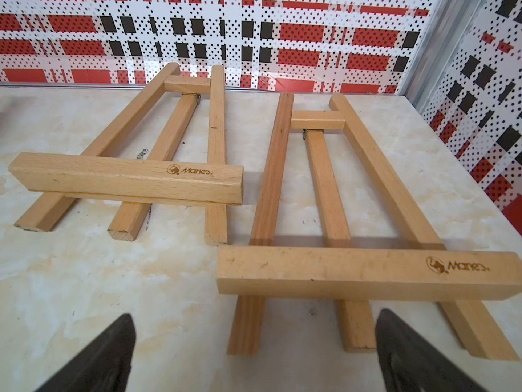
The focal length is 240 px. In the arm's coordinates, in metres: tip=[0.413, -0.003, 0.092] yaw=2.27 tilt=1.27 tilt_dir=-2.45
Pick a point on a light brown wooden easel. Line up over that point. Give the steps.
Light brown wooden easel: pixel (280, 272)
Spot straight below the gripper: (245, 379)
Error right in the picture ≈ 0.019 m
Error up in the picture ≈ 0.041 m
Picture right, in the arm's axes = (cos(yaw), sin(yaw)) = (cos(2.27), sin(2.27)) = (-0.644, 0.765)
Picture up, in the arm's axes = (-sin(yaw), cos(yaw)) = (-0.765, -0.644)
Move = error right · picture right + error up · picture up = 0.019 · (-0.644, 0.765) + 0.041 · (-0.765, -0.644) = (-0.044, -0.012) m
Goal = tip + move = (0.413, -0.003) + (-0.044, -0.012) = (0.369, -0.015) m
Distance to move = √((-0.044)² + (-0.012)²) = 0.046 m
Lined up before the move (within 0.02 m)? 0.046 ≥ 0.02, so no
